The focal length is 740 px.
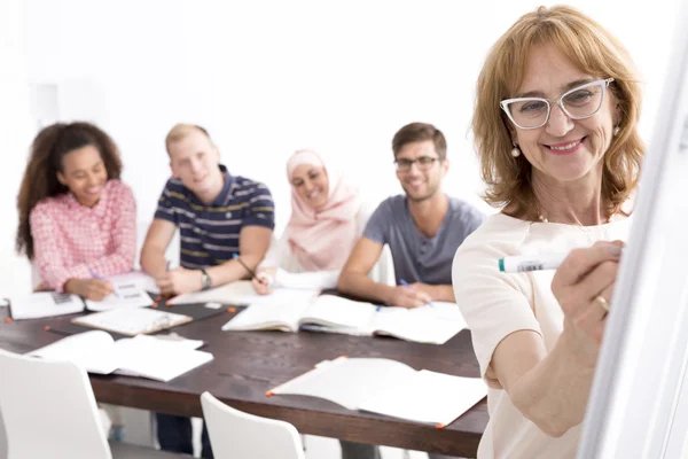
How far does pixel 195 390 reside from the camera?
5.82 feet

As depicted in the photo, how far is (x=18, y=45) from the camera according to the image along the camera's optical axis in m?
5.29

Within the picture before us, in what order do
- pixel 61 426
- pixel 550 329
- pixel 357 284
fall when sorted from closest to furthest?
pixel 550 329 → pixel 61 426 → pixel 357 284

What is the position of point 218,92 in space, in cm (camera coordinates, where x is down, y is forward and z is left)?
(-96, 522, 88)

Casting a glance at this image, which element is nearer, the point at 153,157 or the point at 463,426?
the point at 463,426

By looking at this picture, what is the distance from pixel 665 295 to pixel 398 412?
3.87ft

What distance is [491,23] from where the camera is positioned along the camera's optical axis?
175 inches

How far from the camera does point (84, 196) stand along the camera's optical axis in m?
3.14

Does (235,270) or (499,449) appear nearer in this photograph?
(499,449)

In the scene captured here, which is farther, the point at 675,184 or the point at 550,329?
the point at 550,329

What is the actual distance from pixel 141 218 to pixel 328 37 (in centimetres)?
193

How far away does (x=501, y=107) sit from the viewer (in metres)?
1.04

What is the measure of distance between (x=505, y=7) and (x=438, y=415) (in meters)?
3.40

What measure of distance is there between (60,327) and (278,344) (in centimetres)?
76

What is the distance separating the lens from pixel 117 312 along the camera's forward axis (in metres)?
2.46

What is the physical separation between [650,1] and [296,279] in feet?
8.71

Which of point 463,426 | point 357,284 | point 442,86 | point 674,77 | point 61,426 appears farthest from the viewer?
point 442,86

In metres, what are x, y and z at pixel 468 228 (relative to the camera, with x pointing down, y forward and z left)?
(0.00, 2.75, -0.46)

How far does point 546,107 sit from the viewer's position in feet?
3.16

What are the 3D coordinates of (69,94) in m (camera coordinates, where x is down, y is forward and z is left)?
(-0.94, 5.20, 1.92)

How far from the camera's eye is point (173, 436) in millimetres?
2787

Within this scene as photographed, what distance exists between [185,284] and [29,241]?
920 mm

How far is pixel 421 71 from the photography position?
15.3 ft
